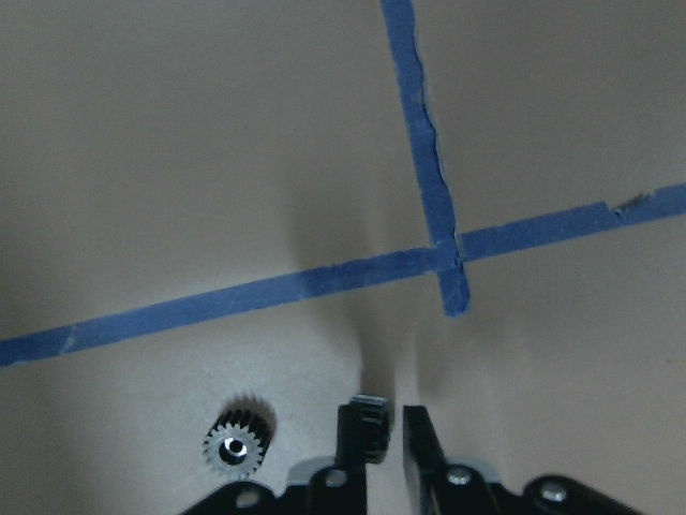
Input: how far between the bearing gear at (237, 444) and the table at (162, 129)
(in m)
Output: around 0.113 m
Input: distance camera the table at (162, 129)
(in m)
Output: around 0.170 m
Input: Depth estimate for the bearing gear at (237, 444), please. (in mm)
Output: around 176 mm
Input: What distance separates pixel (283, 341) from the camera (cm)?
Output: around 17.7 cm
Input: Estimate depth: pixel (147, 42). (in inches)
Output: around 6.6 in
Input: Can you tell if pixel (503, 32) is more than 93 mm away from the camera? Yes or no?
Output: yes
